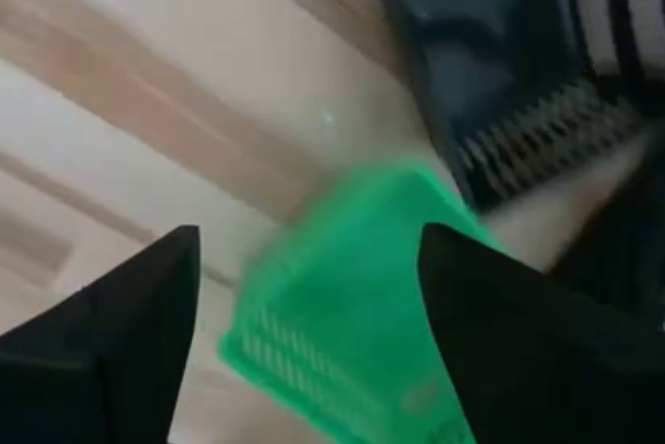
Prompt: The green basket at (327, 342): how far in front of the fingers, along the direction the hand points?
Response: 138 millimeters.

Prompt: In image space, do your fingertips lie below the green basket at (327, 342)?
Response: Nope.

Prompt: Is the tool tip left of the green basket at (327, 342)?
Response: Yep.

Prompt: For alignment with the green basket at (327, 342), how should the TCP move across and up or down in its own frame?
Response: Right by 25 millimeters, then down by 140 millimeters.

